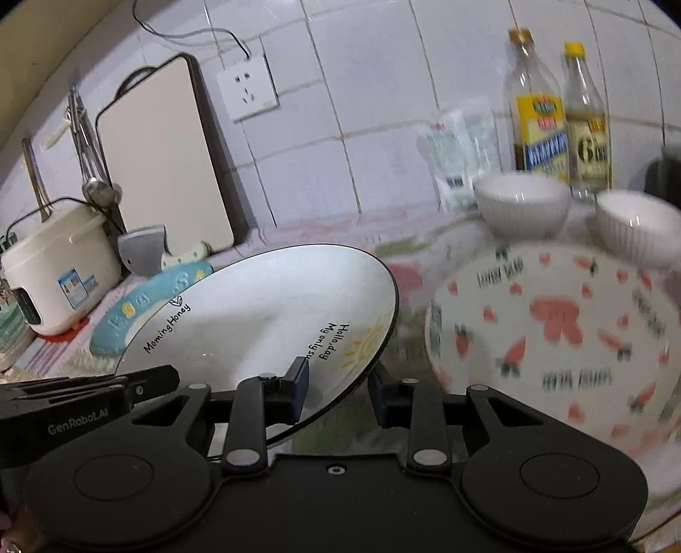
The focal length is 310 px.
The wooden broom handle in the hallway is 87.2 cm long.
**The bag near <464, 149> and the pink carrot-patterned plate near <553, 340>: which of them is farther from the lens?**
The bag.

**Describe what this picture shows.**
A black gripper holds a white plate with a dark rim above a kitchen counter, with another patterned plate, bowls, bottles, a small cooker and a cutting board around it against a tiled wall.

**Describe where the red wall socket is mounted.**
The wall socket is white, not red, and it is mounted on the tiled wall.

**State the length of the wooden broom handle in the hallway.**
The wooden broom handle is 87.2 cm long.

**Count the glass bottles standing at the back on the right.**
Two bottles.

